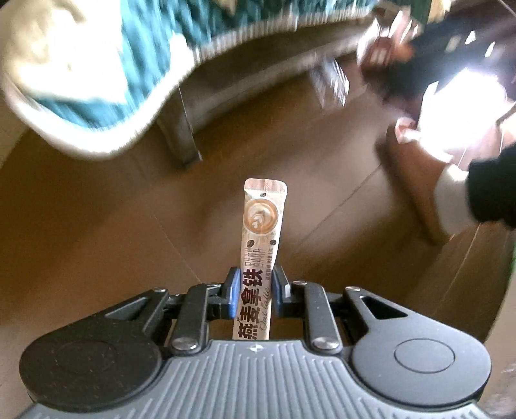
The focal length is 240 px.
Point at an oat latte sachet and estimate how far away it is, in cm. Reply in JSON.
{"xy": [260, 245], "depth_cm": 13.8}
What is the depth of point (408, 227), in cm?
36.8
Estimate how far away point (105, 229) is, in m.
0.331
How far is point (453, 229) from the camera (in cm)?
32.1
